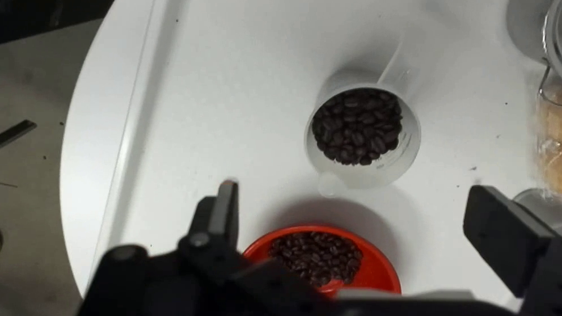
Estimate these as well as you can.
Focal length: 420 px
Q: Depth to the table at 95,142, please. (Unit: centimeters)
A: About 43.2 cm.
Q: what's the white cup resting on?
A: The white cup is on the white table.
Q: What's the range from the camera to the spot at 548,207 (centimeters)?
A: About 38.5 cm.
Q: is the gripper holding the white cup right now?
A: No, the white cup is standing on the table clear of the gripper's jaws.
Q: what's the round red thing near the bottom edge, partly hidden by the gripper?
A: a red bowl
